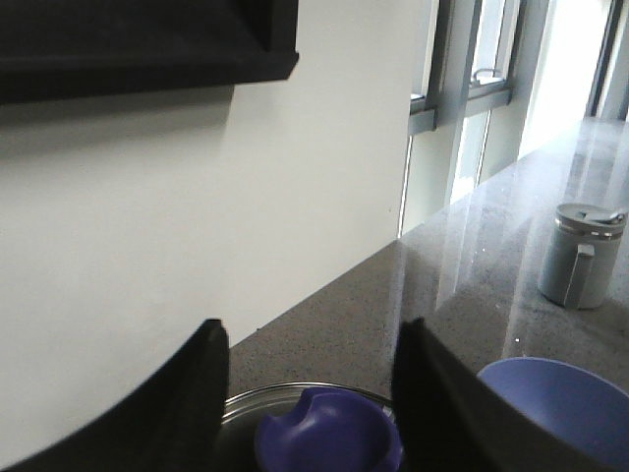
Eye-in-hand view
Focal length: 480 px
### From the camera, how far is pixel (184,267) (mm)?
About 466 mm.

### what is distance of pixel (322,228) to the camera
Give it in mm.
It's about 649 mm away.

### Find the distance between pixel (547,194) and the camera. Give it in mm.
The camera is 1102 mm from pixel (547,194).

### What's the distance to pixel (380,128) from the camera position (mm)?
Depth: 705 mm.

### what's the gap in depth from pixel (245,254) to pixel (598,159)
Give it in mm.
Pixel (598,159) is farther by 875 mm.

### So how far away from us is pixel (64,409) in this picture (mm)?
Roughly 402 mm from the viewpoint.

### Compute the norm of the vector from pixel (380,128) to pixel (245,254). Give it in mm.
Straight line: 296 mm.

